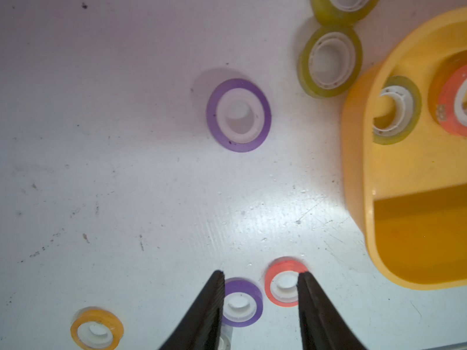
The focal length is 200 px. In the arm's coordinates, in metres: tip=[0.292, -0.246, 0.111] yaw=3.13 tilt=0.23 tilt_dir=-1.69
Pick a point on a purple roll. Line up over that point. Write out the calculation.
Purple roll: pixel (237, 90)
Going straight down, the gripper lands at: (256, 202)
Error right in the image ≈ -0.016 m
Error up in the image ≈ 0.096 m
Image right, in the arm's axes = (cos(yaw), sin(yaw)) = (cos(3.13), sin(3.13)) = (-1.000, 0.012)
Image up, in the arm's axes = (-sin(yaw), cos(yaw)) = (-0.012, -1.000)
Move = error right × image right + error up × image up = -0.016 × (-1.000, 0.012) + 0.096 × (-0.012, -1.000) = (0.015, -0.096) m
Target = tip + move = (0.292, -0.246) + (0.015, -0.096) = (0.307, -0.342) m
Distance to move = √(0.015² + (-0.096)²) = 0.097 m
Lined up before the move (within 0.02 m)? 0.097 ≥ 0.02, so no
